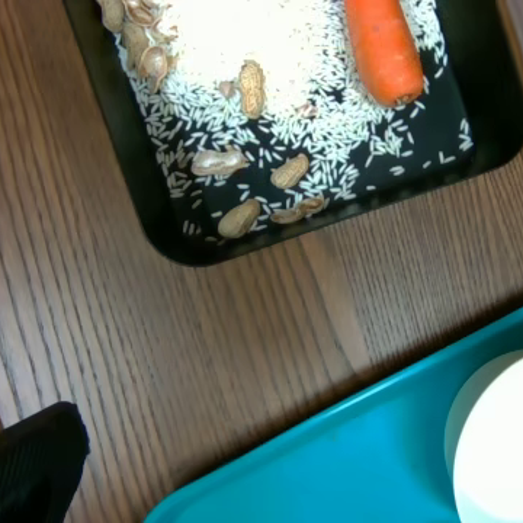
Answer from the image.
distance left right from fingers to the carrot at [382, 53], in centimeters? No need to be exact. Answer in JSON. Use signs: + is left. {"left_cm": -3}
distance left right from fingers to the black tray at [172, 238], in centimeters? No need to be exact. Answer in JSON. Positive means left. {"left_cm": 7}
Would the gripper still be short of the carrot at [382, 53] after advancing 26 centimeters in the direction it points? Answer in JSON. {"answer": false}
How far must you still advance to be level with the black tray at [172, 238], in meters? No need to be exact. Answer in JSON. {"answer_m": 0.14}
